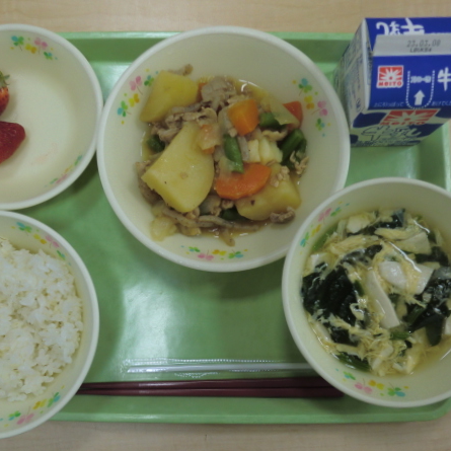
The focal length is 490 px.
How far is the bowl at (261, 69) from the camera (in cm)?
33.2
